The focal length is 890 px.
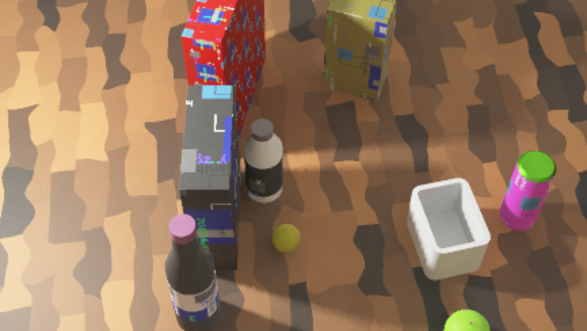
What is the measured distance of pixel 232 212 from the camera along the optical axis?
113.6 centimetres

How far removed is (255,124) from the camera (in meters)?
1.208

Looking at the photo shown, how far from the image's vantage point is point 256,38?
1365mm

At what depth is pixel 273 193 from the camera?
1.295m

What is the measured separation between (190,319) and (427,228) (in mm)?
337

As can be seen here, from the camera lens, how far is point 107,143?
1.370 metres

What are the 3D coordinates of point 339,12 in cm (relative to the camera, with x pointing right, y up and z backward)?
(6.7, 22.2, -128.7)

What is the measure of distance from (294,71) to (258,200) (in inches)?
10.24

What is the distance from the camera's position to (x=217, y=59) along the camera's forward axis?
1.168 meters

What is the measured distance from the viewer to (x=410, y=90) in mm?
1434

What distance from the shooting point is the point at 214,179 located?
3.557 feet

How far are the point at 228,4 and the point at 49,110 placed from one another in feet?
1.288

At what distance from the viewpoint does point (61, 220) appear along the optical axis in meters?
1.290

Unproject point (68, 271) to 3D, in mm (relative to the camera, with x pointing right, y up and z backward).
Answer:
(-311, -147, -1243)

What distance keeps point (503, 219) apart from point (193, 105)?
480mm

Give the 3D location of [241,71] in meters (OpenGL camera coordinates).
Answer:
(-0.075, 0.138, -1.302)
